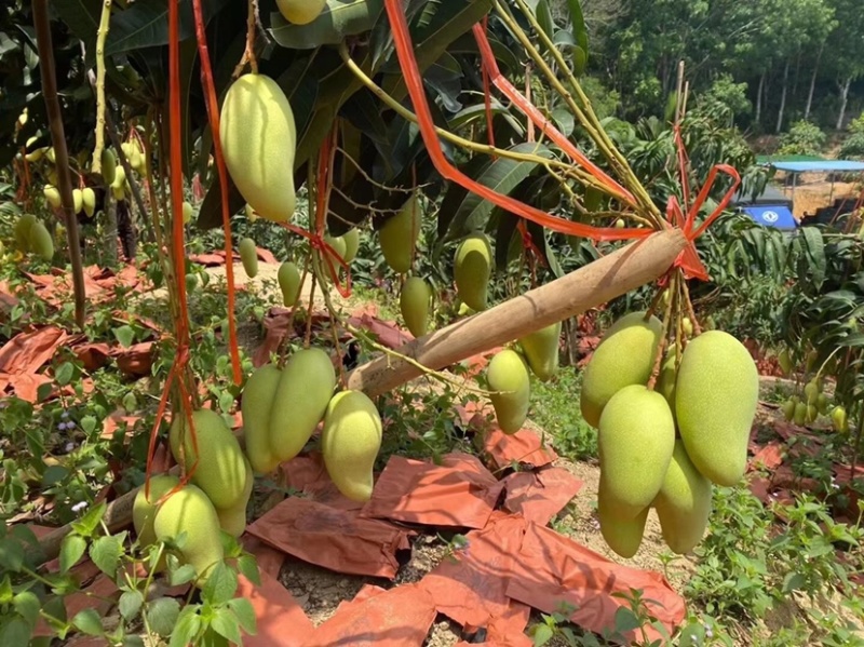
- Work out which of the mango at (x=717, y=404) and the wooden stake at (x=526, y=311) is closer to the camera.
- Closer: the mango
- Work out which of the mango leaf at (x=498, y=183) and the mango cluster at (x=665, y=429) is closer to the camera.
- Closer: the mango cluster
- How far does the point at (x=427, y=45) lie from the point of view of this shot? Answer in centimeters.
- Maybe 96.4 cm.
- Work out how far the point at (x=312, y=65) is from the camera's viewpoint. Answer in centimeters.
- 93.2 cm, roughly.
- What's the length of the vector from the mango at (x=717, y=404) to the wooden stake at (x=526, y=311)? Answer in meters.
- Best guess: 0.239 m.
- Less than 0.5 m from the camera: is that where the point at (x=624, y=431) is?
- No
